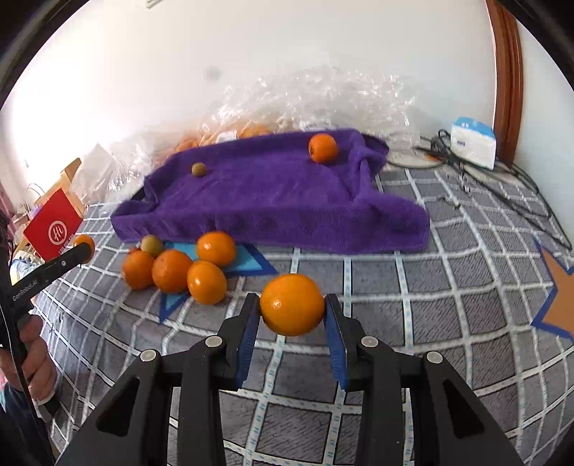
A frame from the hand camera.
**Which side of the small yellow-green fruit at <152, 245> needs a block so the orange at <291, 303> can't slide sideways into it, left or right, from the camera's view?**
right

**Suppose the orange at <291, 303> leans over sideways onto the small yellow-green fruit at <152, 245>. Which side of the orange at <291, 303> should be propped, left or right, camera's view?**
left

